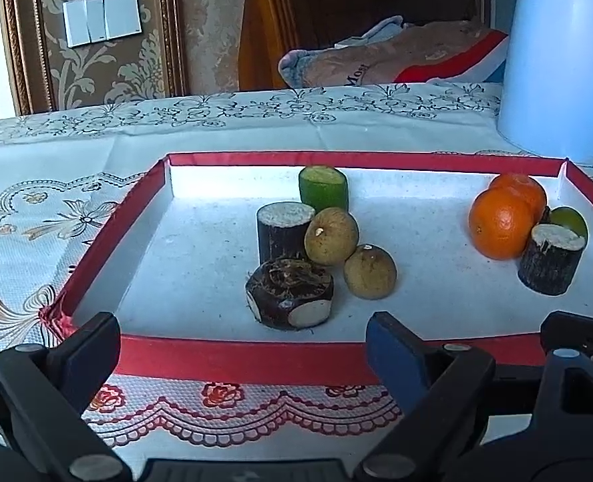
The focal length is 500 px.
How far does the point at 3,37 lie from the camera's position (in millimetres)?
713

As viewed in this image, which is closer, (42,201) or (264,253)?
(264,253)

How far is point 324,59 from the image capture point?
1.16 metres

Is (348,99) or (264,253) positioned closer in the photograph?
(264,253)

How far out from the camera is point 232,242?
31.7 cm

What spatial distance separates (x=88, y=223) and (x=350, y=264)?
194 mm

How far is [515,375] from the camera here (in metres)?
0.10

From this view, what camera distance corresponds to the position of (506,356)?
0.652 ft

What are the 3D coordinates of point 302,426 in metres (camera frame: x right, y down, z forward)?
(0.004, 0.077, 0.198)

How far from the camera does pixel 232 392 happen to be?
21.2 centimetres

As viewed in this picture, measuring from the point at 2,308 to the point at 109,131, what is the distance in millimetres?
318

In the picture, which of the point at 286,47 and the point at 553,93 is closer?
the point at 553,93

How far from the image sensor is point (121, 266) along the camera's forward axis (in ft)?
0.90

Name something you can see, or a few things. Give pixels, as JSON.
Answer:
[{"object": "peeled water chestnut", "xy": [289, 294]}]

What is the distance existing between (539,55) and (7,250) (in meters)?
0.49

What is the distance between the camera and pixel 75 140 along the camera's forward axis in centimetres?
48.2

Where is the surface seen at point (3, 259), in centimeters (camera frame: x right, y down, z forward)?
(-19.5, 1.5, 29.5)

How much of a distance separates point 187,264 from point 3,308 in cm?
11.5
